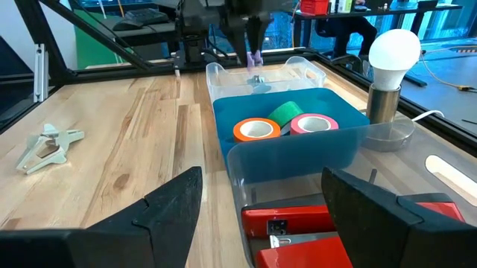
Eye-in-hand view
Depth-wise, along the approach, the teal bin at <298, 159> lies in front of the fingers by 6.1 in.
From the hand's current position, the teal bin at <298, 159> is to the right.
